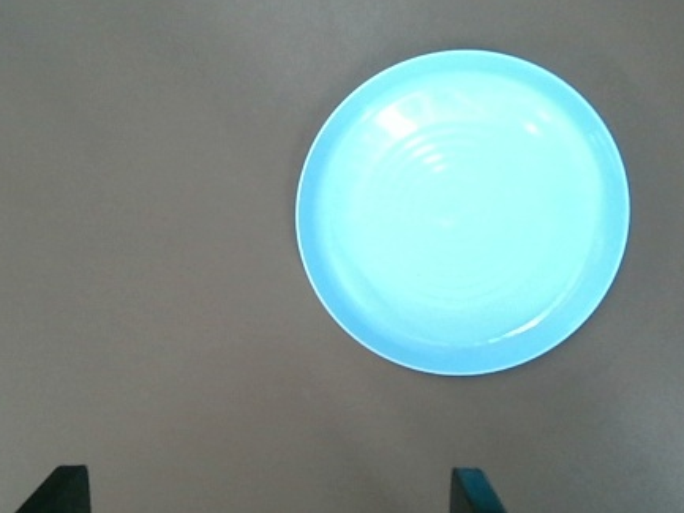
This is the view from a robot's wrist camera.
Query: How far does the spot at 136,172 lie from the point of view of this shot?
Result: 40.1 cm
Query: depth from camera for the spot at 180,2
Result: 39.0 cm
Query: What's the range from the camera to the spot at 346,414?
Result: 38.7 cm
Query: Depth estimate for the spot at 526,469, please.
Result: 37.2 cm
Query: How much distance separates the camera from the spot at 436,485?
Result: 38.0 cm
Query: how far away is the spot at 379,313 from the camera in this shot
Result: 37.6 cm
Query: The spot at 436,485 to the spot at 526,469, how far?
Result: 5.5 cm
